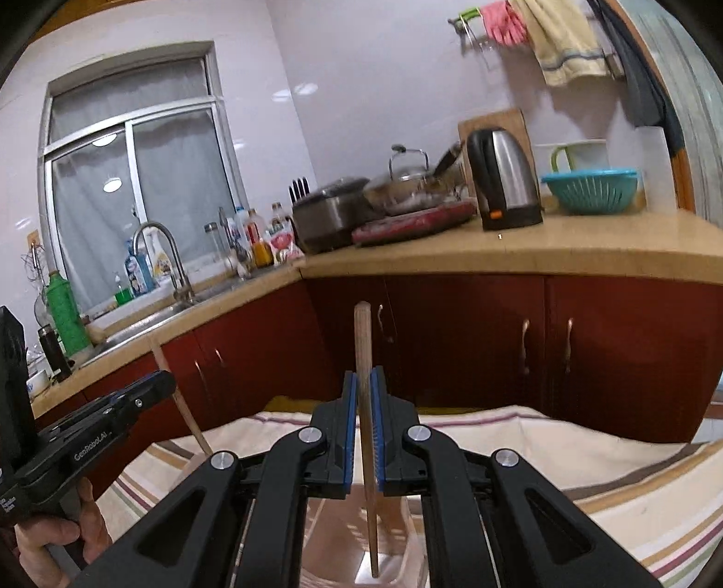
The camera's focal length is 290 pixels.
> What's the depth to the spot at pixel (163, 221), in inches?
The spot at pixel (163, 221) sits about 46.4 inches away.
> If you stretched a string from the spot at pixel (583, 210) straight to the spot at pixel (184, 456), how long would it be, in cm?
I'd say 100.8 centimeters.
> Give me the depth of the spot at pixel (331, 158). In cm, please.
About 141.5 centimeters.
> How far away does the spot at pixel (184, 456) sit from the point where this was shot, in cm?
Around 39.0 centimeters.
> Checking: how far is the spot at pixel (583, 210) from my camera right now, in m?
Estimated at 0.506 meters.
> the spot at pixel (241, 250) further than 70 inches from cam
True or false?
False.
